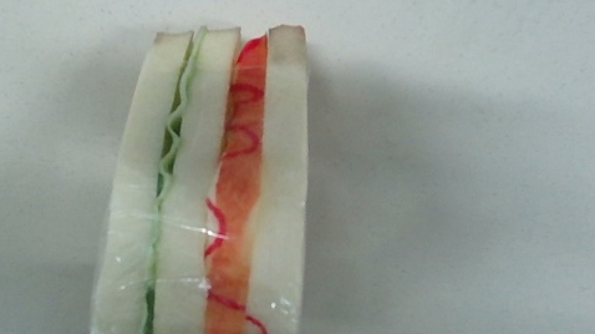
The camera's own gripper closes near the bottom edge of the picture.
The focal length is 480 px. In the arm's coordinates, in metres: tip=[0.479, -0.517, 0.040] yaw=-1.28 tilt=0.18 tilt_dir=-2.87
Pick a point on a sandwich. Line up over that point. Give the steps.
Sandwich: at (209, 231)
Where the gripper would land: (206, 270)
Offset right in the image ~ 0.006 m
Offset up in the image ~ 0.056 m
Image right, in the arm's axes = (cos(yaw), sin(yaw)) = (cos(-1.28), sin(-1.28)) = (0.287, -0.958)
Image up, in the arm's axes = (-sin(yaw), cos(yaw)) = (0.958, 0.287)
Move = offset right * image right + offset up * image up = 0.006 * (0.287, -0.958) + 0.056 * (0.958, 0.287) = (0.055, 0.010) m
Target = tip + move = (0.479, -0.517) + (0.055, 0.010) = (0.534, -0.507) m
Distance to move = sqrt(0.055**2 + 0.010**2) = 0.056 m
Lined up already (within 0.02 m)? 0.056 >= 0.02, so no
